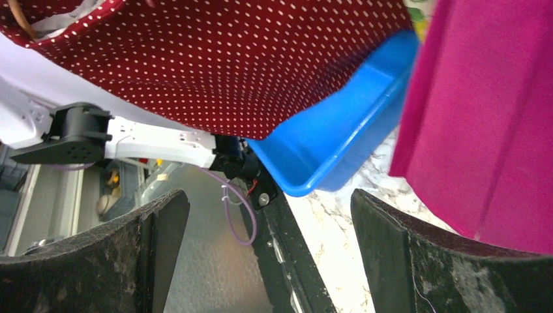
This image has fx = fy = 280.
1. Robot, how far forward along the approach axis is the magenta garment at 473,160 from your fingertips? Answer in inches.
Roughly 0.9 inches.
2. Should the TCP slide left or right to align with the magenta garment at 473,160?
Right.
